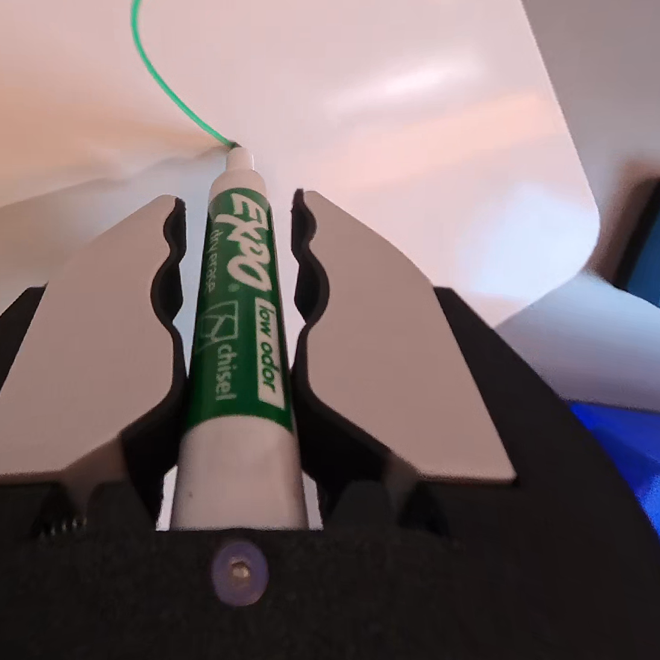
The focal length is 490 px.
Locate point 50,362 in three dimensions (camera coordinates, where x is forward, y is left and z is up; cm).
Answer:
(7.3, 4.5, -0.5)

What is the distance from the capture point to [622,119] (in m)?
0.190

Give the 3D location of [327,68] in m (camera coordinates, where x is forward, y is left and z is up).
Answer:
(0.144, 0.001, 0.084)

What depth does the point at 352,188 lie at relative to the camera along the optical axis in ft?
0.545

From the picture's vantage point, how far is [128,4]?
4.57 inches

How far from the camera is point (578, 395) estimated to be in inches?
9.77

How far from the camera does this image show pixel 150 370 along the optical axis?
7.5 centimetres

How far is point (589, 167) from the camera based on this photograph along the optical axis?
19.5cm

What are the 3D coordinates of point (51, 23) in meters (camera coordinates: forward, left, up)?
(0.111, 0.079, 0.087)

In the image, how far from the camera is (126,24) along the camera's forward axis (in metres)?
0.118

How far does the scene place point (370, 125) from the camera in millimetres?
158

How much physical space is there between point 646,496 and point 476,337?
5.71 inches

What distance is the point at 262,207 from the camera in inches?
4.43

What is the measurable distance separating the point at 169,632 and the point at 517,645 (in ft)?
0.105
